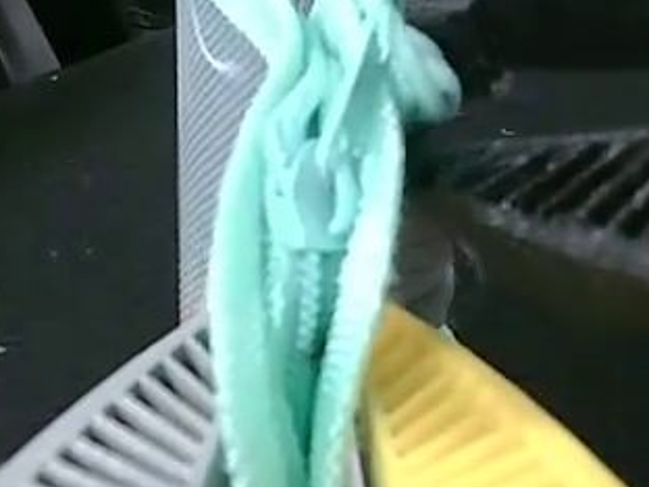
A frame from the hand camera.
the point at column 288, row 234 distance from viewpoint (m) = 0.11
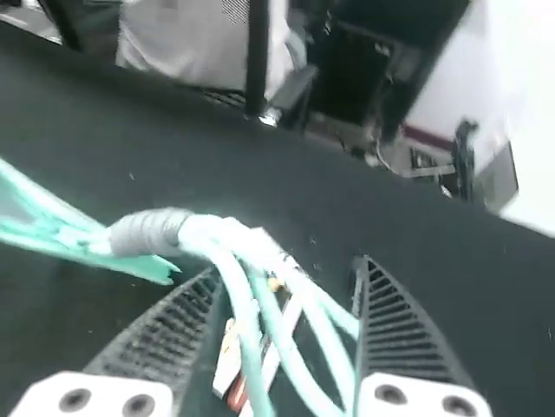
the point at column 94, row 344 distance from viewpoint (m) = 0.33
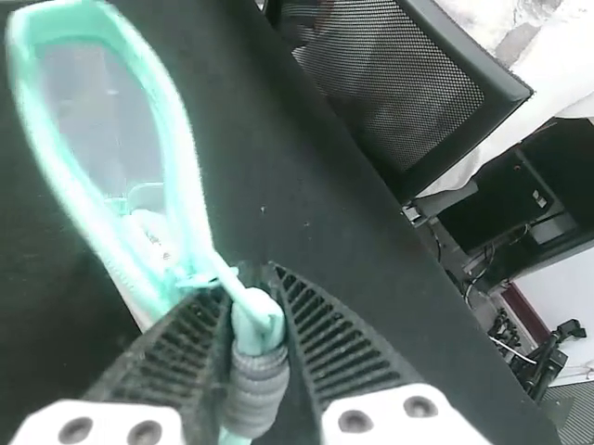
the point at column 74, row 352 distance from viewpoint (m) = 0.28
